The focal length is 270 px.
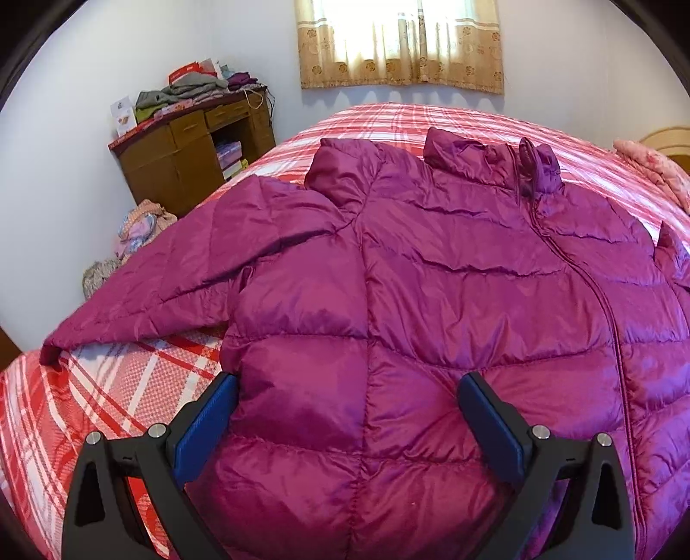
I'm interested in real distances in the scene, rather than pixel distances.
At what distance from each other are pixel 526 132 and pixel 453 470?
0.92m

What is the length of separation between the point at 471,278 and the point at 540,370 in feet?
0.22

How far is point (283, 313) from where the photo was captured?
110 millimetres

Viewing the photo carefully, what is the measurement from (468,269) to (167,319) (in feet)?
0.60

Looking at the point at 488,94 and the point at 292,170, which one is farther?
the point at 488,94

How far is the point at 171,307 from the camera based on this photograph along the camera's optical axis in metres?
0.14

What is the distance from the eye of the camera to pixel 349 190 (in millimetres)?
183

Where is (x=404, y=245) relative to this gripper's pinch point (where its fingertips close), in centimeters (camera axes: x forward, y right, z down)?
(1.8, 3.3, -6.4)

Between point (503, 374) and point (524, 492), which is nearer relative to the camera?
point (524, 492)

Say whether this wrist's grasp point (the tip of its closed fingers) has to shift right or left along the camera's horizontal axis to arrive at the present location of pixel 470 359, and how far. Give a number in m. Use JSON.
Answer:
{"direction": "right", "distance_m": 0.053}

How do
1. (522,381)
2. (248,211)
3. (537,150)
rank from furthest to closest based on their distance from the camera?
(537,150) > (248,211) > (522,381)

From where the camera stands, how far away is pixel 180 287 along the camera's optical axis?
141 millimetres

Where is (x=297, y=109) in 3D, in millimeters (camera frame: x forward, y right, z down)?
(1712, -392, -1498)

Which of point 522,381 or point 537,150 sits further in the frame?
point 537,150

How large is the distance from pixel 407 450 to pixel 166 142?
4.932ft

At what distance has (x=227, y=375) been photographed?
0.10 meters

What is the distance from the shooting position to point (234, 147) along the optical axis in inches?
58.65

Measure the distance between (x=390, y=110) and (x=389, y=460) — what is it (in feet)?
3.26

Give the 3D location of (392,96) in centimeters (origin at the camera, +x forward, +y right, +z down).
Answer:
(152.0, 33.4, -146.9)

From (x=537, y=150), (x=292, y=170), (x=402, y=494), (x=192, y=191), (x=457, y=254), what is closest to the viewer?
(x=402, y=494)

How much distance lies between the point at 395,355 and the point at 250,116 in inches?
80.16

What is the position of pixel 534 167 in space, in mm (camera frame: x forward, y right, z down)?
(194, 188, -130)

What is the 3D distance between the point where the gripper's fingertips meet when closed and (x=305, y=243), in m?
0.07

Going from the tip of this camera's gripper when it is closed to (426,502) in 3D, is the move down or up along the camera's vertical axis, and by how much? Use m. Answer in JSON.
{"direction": "down", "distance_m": 0.033}

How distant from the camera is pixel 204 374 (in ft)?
0.39

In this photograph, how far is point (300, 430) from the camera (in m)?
0.08

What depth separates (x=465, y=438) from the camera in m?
0.08
